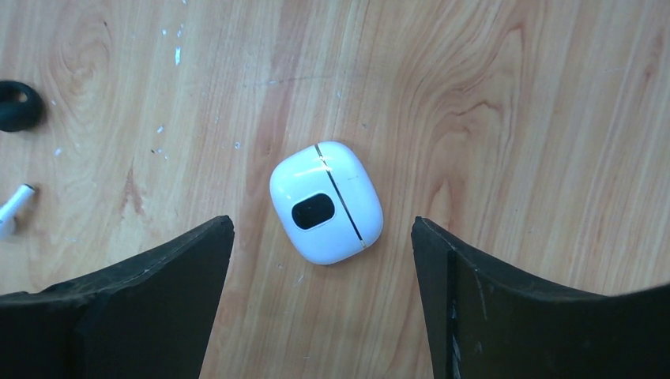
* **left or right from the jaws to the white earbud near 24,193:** left
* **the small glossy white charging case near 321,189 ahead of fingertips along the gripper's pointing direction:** 1 centimeter
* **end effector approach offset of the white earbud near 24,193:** 2 centimeters
